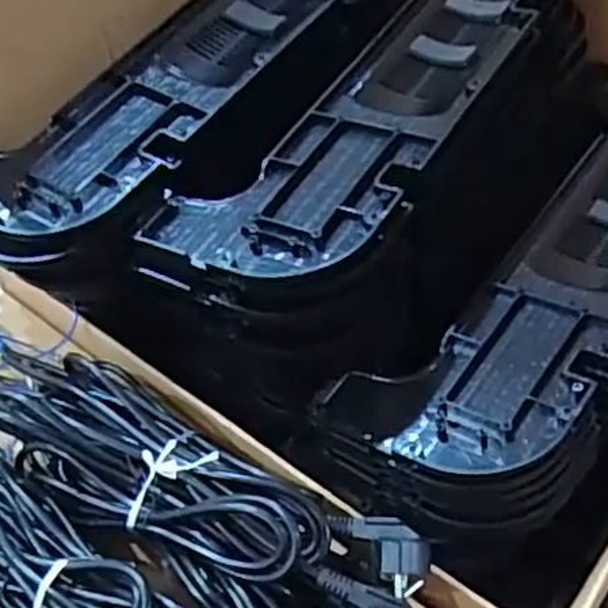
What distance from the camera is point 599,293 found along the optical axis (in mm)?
628

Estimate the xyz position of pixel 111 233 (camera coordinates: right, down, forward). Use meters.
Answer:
(-0.141, -0.051, 0.605)

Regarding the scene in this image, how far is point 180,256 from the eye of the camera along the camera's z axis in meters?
0.581

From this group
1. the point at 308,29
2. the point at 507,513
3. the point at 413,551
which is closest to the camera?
the point at 413,551

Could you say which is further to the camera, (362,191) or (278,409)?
(278,409)

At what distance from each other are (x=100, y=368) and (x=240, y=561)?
0.620ft

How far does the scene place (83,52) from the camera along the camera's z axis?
0.729 m

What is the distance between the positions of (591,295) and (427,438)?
0.565 ft

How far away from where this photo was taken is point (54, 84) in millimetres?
718

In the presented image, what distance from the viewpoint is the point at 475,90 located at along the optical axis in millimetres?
660

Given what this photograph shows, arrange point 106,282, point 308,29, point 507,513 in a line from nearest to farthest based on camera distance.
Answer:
point 507,513 → point 106,282 → point 308,29

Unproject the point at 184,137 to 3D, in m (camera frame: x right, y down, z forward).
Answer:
(-0.090, -0.123, 0.632)

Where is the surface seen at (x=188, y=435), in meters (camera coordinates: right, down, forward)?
(-0.081, 0.092, 0.565)

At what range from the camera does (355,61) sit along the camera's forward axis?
0.730 meters

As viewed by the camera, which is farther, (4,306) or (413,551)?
(4,306)

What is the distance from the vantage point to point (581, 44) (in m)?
0.796

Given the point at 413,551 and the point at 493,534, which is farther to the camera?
the point at 493,534

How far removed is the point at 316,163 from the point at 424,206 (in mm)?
87

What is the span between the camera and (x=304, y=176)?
62.2 cm

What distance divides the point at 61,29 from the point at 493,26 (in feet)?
1.198

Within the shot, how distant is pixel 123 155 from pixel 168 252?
0.307ft

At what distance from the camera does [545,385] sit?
22.87 inches

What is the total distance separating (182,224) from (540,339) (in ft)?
0.901
